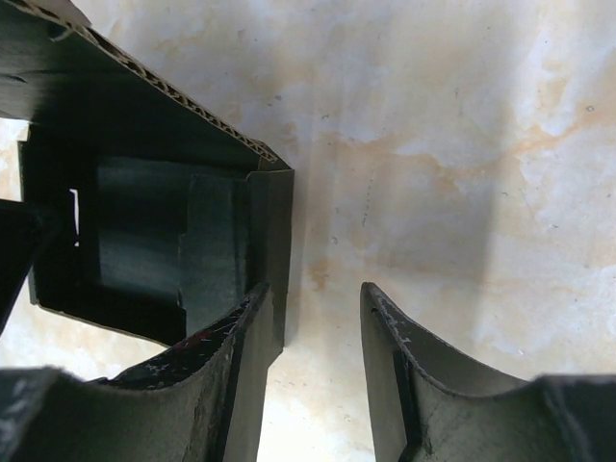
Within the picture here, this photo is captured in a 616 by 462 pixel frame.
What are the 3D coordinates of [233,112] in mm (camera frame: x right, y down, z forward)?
(-31, -50, 178)

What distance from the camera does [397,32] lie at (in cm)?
14.1

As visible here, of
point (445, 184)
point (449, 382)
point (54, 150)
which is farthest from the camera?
point (54, 150)

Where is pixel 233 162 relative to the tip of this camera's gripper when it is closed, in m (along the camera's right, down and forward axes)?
(-0.033, -0.049, 0.018)

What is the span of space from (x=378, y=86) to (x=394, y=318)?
84 mm

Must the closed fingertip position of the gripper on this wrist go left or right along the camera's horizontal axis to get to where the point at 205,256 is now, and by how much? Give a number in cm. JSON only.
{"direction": "left", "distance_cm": 3.9}

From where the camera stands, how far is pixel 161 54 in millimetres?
192

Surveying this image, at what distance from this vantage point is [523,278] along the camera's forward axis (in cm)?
13.2

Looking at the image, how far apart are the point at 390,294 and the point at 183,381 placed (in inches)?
4.07

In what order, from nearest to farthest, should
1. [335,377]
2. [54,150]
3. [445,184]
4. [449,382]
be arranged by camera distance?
[449,382] → [445,184] → [335,377] → [54,150]

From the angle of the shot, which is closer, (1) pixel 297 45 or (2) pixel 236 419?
(2) pixel 236 419

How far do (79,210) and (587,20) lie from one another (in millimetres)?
226

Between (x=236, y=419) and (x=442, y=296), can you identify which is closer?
(x=236, y=419)

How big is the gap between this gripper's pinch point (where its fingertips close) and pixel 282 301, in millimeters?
29

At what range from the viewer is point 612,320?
122 millimetres

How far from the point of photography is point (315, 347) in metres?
0.176

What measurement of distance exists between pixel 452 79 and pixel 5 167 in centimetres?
27.2

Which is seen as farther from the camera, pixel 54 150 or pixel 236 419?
pixel 54 150

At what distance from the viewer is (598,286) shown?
0.401 ft

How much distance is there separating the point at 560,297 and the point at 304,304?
0.095 m

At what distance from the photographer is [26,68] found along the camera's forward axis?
0.114m

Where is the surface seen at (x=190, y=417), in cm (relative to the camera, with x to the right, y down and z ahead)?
(-1.5, 2.5, 5.5)

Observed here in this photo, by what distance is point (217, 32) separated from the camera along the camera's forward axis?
0.578ft

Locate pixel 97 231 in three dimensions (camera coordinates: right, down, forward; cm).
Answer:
(-10.8, 0.0, 21.8)

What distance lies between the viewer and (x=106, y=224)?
0.215 metres

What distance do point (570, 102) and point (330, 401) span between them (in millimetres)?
142

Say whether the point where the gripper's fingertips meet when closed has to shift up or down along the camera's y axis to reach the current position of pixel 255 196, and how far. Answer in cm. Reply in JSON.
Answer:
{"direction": "up", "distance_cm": 3.3}
